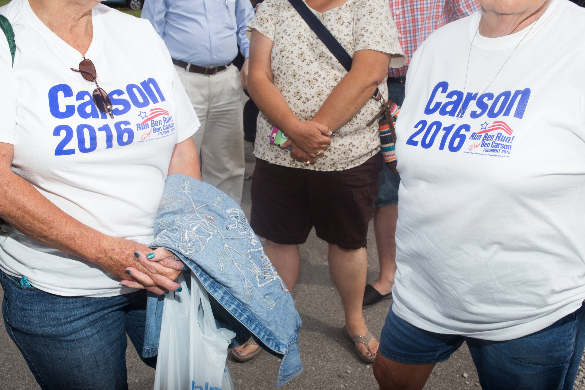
Q1. Can you tell how far the denim shorts at pixel 386,173 is from the camera (cm)? Tell me briefly.
A1. The camera is 247 centimetres from the denim shorts at pixel 386,173.

Q2. Between the denim shorts at pixel 386,173 and the khaki pant at pixel 218,127, how far is it (cm)? Tell me briefly.
A2. About 94 centimetres.

Q3. Measure the brown shorts at pixel 314,203 for me, longest side. In cm, please. Tell me briefly.
A3. About 42 centimetres, I think.

